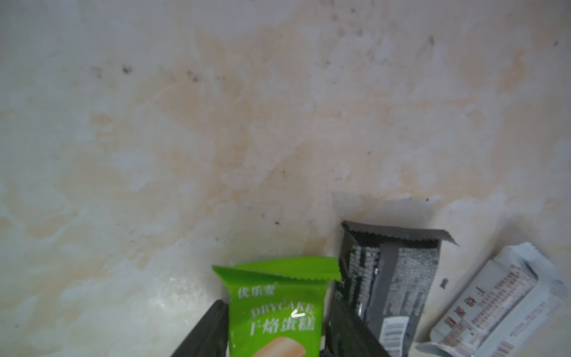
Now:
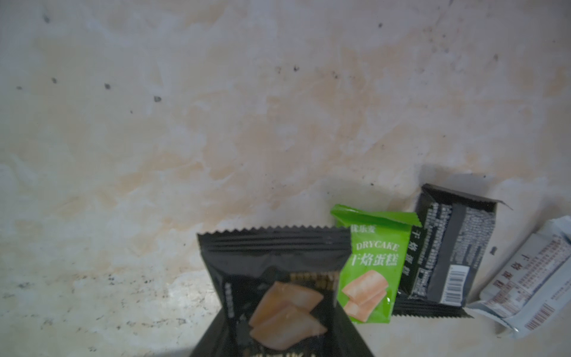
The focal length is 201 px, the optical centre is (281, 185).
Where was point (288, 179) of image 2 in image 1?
[153, 228]
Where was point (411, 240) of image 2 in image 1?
[337, 288]
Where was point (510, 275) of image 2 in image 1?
[463, 312]
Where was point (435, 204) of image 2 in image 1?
[358, 248]
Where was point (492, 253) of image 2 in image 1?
[442, 287]
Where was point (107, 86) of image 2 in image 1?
out of view
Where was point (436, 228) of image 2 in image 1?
[361, 278]
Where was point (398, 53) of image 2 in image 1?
[288, 40]
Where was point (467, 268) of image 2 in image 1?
[406, 318]
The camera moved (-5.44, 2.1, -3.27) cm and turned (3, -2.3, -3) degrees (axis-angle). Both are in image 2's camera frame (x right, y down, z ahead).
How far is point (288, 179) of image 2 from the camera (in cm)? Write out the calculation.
In image 1: (153, 228)
Lens distortion: small
Corrected for the turn = (153, 228) rotated by (-3, 2.3, 3) degrees = (160, 231)
Shift in x = 160 − 288 = -128 px
Pixels from centre = 160 − 281 = -121 px
Depth = (focal length × move right − pixels from centre × move ahead) / shift = (201 × (-5.44) − (-121) × (-3.27)) / (-128) = (-1093.44 − 395.67) / (-128) = -1489.11 / (-128) = 11.6 cm
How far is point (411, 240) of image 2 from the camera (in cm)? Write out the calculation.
In image 1: (337, 288)
Lens distortion: small, but non-square pixels can throw off triangulation
Depth ≈ 12.9 cm
